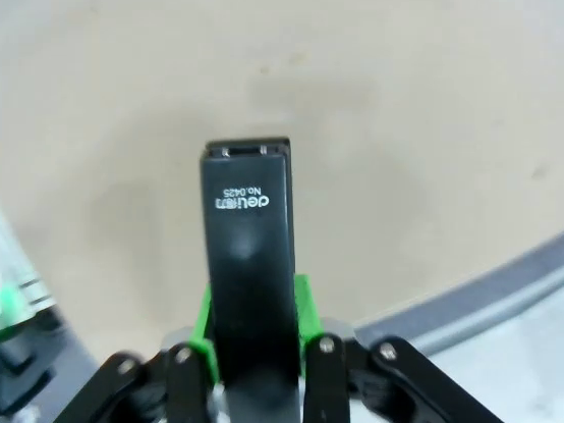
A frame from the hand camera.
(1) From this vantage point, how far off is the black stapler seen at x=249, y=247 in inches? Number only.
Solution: 4.3
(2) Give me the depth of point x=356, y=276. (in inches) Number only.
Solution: 11.5
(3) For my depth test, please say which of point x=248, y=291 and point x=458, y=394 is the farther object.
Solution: point x=248, y=291
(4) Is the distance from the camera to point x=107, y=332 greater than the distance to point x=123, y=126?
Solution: Yep.
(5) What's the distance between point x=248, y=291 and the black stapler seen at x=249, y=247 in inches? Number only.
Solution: 0.5
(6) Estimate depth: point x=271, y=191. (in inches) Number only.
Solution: 4.3
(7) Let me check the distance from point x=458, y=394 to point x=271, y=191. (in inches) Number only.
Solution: 3.1
